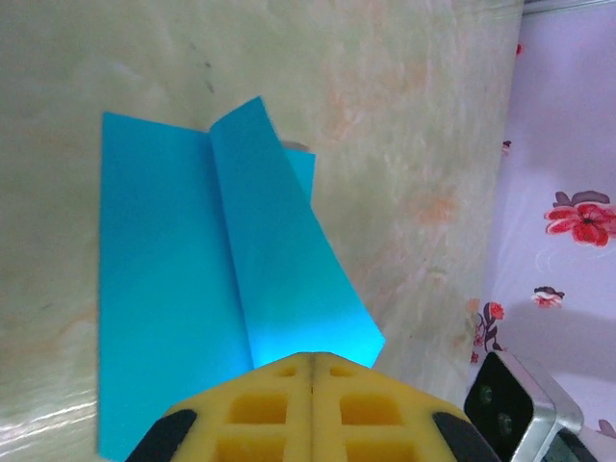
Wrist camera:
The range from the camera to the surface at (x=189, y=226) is 128 mm.
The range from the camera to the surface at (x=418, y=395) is 70 mm.
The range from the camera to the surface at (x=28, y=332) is 94 mm.
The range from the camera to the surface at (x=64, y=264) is 99 mm.
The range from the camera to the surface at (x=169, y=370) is 129 mm.
